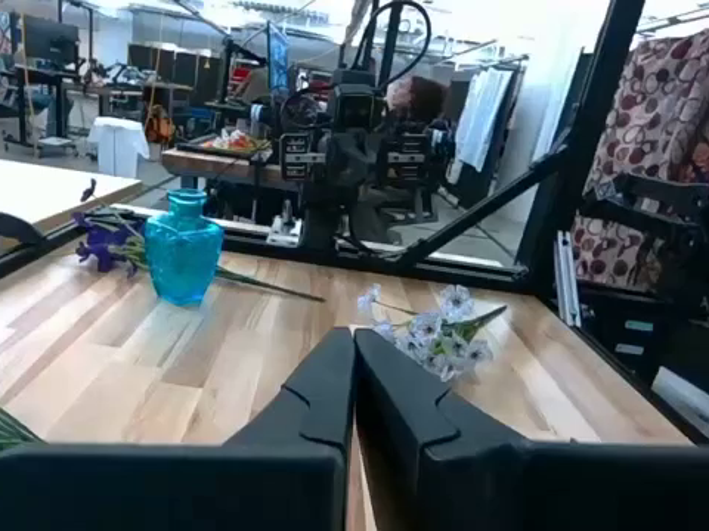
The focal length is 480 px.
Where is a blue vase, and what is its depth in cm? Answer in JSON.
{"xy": [183, 236], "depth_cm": 50.5}
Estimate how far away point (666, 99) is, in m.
2.758
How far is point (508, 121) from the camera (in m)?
5.219
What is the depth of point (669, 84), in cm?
276.9
